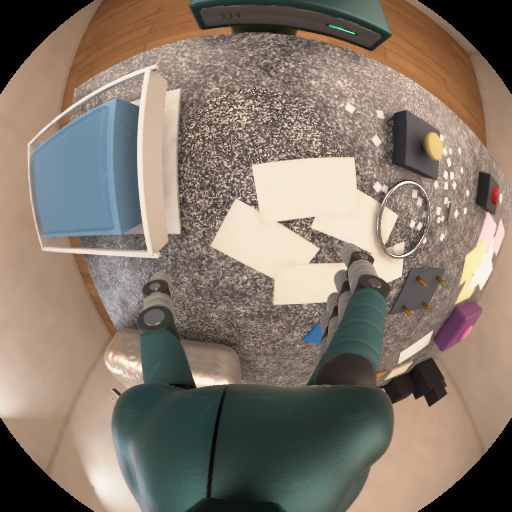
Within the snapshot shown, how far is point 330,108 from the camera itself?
0.19 metres

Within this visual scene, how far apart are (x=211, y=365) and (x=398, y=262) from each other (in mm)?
448

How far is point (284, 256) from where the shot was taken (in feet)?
0.99

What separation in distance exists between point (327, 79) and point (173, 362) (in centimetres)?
36.5

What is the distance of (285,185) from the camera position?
0.25m

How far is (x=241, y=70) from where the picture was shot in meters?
0.17

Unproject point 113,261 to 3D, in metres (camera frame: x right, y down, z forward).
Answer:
(-0.310, 0.012, 0.312)

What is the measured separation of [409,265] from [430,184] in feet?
0.61

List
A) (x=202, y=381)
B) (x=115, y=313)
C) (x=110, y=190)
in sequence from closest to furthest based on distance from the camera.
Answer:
(x=110, y=190)
(x=202, y=381)
(x=115, y=313)

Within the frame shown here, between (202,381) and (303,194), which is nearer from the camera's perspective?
(303,194)

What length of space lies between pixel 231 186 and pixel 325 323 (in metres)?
0.22

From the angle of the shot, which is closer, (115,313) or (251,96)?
(251,96)

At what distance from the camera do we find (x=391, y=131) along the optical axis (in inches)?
7.77

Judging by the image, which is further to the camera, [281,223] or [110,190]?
[281,223]

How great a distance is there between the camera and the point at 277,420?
0.02 metres

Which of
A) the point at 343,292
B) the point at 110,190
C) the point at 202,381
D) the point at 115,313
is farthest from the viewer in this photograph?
the point at 115,313

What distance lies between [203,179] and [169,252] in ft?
0.47

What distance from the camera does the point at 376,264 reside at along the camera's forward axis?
12.13 inches

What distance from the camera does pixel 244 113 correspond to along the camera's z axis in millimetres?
204

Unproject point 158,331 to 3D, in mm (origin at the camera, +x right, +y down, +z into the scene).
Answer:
(-51, 39, 80)

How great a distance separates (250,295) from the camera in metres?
0.34

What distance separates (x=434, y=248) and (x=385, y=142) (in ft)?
0.95

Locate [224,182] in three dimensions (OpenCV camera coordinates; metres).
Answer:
(-0.046, -0.108, 0.251)
